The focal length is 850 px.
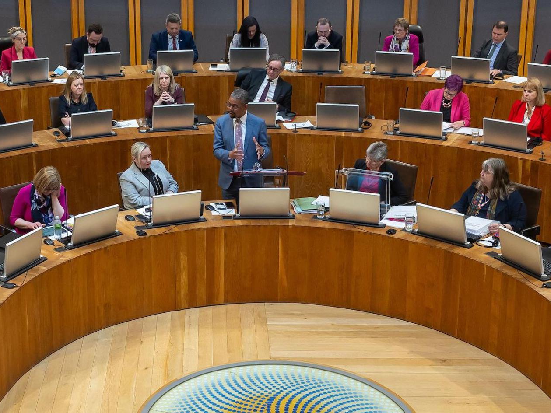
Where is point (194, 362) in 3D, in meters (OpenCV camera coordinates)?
(-0.51, 0.99, 5.37)

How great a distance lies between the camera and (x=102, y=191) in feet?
24.8

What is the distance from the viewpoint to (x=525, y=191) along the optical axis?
6246 mm

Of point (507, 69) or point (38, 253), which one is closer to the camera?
point (38, 253)

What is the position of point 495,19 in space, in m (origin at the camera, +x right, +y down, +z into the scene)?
(2.94, -2.50, 11.38)

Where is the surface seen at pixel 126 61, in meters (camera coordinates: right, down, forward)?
(-2.09, -2.03, 11.80)

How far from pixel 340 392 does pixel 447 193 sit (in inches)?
118

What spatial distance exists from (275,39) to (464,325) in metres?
7.13

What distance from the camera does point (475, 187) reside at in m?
6.24

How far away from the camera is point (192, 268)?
5.99m

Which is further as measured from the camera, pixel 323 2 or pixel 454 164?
pixel 323 2

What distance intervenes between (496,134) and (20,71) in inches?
183

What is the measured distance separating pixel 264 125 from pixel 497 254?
215 centimetres

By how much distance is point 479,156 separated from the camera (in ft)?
23.7

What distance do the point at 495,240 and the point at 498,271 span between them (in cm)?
43

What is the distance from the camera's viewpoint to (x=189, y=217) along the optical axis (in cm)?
594

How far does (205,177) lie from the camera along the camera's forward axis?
7797mm

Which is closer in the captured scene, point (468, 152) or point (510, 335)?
point (510, 335)

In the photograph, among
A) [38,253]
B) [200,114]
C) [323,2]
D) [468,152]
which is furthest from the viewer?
[323,2]

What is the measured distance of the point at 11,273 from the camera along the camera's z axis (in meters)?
5.02

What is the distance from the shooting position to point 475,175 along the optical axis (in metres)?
7.29

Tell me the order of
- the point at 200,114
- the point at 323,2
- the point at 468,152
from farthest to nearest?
the point at 323,2
the point at 200,114
the point at 468,152

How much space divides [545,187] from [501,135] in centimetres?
59
